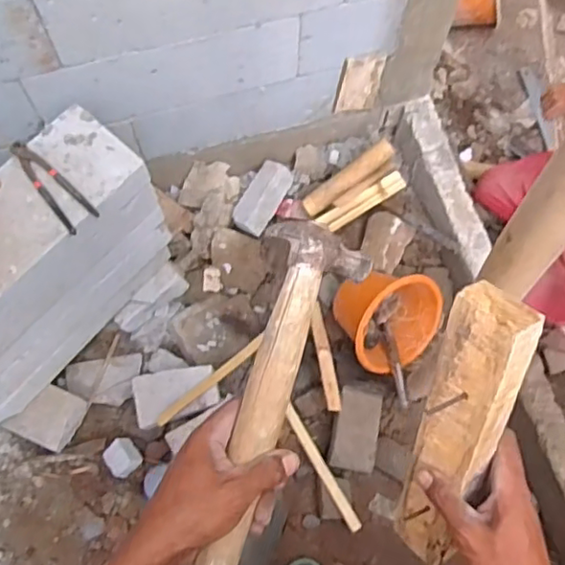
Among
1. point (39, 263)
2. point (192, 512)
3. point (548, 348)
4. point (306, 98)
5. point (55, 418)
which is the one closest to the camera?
point (192, 512)

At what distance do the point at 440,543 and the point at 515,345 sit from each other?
250mm

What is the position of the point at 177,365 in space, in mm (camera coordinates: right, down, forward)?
(-265, 209, 1555)

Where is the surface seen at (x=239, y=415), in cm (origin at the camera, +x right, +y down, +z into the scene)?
(-3.4, 10.4, 48.5)

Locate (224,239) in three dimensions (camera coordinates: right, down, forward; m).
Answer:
(-0.160, -0.116, 1.704)

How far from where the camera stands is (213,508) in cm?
43.4

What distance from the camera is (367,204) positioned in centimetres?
167.3

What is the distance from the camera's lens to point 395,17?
1.402 metres

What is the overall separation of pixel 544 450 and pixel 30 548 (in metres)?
1.179

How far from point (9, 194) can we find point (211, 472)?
875 millimetres

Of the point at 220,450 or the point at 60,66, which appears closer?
the point at 220,450

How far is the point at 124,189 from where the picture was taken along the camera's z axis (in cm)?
116.5

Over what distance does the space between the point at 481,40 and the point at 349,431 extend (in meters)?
1.452

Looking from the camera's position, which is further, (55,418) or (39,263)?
(55,418)

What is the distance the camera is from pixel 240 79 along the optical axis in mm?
1443

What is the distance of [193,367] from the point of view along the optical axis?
61.36 inches

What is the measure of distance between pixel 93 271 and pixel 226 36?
0.570 metres

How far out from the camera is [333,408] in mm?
1440

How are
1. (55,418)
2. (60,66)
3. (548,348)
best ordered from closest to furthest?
1. (60,66)
2. (55,418)
3. (548,348)

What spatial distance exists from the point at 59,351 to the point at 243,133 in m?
0.726

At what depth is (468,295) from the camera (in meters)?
0.451

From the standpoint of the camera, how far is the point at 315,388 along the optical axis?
153.0cm

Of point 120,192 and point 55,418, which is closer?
point 120,192
